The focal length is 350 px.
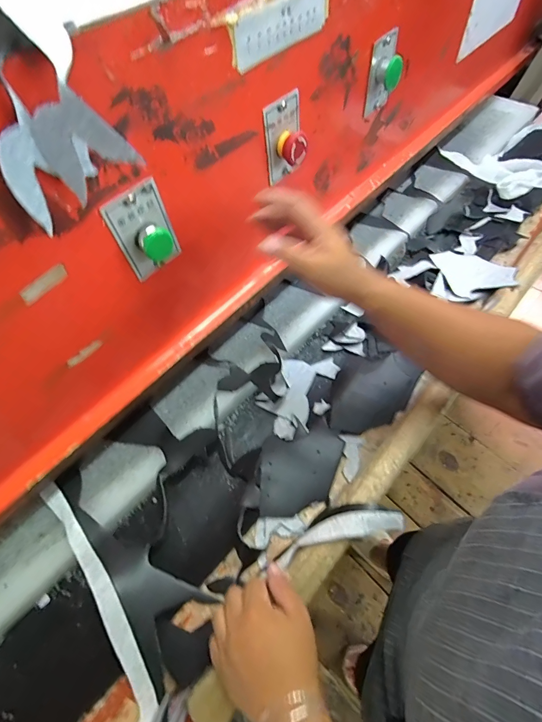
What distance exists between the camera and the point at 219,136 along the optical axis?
36.4cm

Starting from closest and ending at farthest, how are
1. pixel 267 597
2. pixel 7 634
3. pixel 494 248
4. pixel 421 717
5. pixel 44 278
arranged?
pixel 421 717 → pixel 44 278 → pixel 267 597 → pixel 7 634 → pixel 494 248

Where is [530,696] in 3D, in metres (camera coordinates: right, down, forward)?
(0.123, 0.159, 0.165)

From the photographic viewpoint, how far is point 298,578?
0.373 metres

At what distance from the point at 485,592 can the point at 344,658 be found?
3.513 ft

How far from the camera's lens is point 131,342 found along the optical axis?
52.6cm

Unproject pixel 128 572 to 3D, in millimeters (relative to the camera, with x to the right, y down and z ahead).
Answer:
(-162, 241, 407)

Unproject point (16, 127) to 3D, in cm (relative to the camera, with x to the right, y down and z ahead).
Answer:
(-16.7, -15.3, 23.6)

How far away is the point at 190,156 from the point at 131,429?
356mm

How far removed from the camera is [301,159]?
439 millimetres

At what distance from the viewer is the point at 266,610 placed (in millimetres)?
334

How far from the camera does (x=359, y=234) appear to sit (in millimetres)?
665

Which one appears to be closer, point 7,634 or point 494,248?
point 7,634

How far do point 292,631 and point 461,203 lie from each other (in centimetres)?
73.3

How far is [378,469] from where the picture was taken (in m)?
0.430

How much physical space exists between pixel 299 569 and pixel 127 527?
234 mm

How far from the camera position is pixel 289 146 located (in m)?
0.423

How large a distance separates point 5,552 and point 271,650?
0.342 metres

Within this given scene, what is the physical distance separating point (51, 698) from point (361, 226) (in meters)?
0.812

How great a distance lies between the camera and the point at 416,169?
737 millimetres

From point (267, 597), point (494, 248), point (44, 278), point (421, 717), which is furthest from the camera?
point (494, 248)

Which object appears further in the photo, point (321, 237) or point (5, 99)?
point (321, 237)

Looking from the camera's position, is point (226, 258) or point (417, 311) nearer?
point (417, 311)
